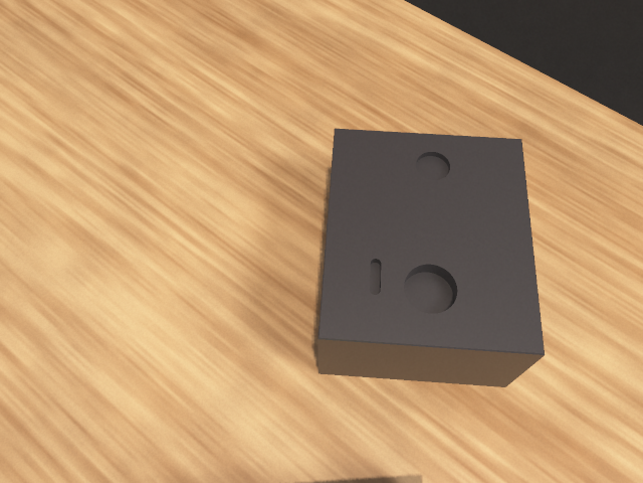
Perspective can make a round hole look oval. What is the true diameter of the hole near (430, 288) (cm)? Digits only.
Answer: 2
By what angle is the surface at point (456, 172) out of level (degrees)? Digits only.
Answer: 0
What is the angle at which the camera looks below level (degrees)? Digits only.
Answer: 63
